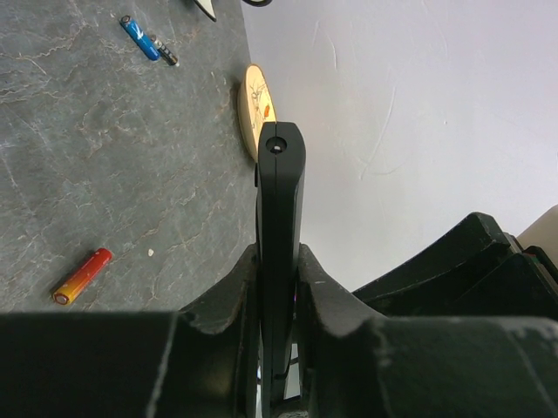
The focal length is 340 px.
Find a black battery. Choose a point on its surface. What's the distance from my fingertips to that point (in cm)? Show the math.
Where the fingertips would meet: pixel (278, 254), depth ≈ 14.9 cm
Black battery: pixel (169, 57), depth ≈ 34.0 cm
Ahead = object depth − fingertip depth = 34.0 − 14.9 = 19.1 cm
Right of the fingertips ≈ -11.3 cm
Down from the fingertips ≈ -17.2 cm
Total distance = √(ahead² + right² + down²) = √(19.1² + (-11.3)² + (-17.2)²) = 28.1 cm
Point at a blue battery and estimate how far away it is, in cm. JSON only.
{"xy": [128, 23], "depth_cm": 28.0}
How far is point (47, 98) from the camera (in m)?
0.202
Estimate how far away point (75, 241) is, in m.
0.210
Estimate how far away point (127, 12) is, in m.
0.291
